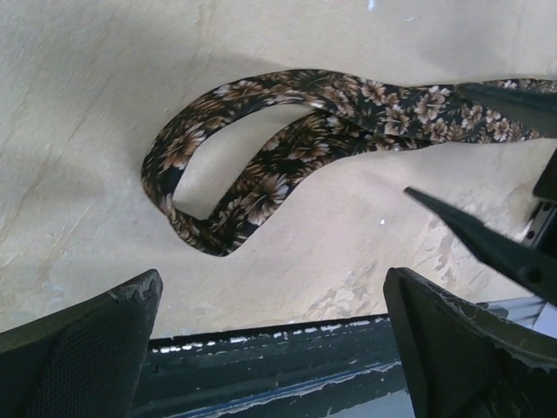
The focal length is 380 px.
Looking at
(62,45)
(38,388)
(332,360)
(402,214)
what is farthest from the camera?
(332,360)

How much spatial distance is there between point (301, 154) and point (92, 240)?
0.115 meters

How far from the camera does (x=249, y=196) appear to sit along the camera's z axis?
20.2 centimetres

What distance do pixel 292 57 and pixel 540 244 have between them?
0.180 meters

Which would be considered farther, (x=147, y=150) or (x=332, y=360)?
(x=332, y=360)

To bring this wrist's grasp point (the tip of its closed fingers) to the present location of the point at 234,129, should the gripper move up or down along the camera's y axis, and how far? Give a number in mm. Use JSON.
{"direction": "up", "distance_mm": 70}

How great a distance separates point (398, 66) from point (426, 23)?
0.035 metres

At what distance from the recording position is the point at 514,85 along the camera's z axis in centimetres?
33.5

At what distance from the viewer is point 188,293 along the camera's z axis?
0.765ft

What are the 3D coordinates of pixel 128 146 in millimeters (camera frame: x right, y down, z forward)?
(-70, -29, 180)

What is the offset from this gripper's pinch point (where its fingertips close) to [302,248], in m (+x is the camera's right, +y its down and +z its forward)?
(0.017, 0.002, 0.123)

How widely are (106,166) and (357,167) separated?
0.165 meters

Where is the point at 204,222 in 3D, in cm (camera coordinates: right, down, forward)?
(-3.9, 0.7, 20.2)

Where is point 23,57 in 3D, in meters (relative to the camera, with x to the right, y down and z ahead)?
(-0.097, -0.057, 0.147)

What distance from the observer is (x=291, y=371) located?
0.320 m

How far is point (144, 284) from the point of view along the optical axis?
132 millimetres

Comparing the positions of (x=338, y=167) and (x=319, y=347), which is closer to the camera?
(x=338, y=167)

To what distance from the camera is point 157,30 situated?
166mm

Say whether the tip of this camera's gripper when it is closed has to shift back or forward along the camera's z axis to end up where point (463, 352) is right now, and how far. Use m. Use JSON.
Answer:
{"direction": "back", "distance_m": 0.060}

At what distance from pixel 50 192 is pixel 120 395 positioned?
10.0 centimetres

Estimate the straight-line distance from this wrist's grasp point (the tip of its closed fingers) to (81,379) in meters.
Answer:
0.075

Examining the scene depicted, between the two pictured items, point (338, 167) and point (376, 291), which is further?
point (376, 291)

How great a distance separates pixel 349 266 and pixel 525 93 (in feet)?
0.588

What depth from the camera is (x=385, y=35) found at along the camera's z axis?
23.4cm

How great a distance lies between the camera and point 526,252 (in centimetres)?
18.1

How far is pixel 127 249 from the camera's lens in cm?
20.0

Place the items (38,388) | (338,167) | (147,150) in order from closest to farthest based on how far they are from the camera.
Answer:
(38,388) → (147,150) → (338,167)
